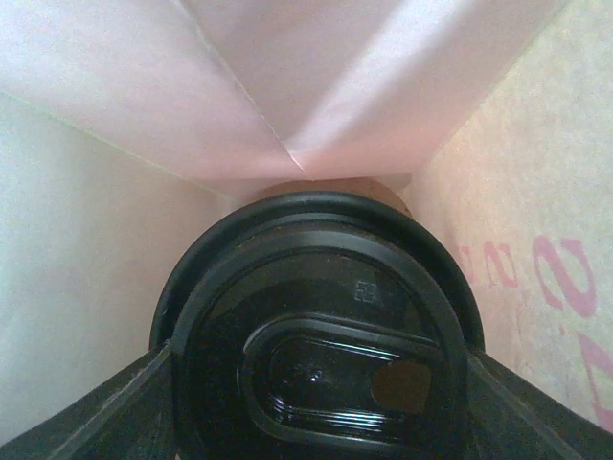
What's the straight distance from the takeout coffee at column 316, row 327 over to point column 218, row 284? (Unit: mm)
It comes to 25 mm.
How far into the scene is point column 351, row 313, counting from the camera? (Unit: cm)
Somewhere near 9.0 cm.
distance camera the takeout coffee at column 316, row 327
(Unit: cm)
About 8.8 cm from the camera.
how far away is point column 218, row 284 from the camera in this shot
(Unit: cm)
That's 8.9 cm.
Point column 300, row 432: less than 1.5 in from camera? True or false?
False
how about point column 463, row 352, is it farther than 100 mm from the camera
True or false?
False
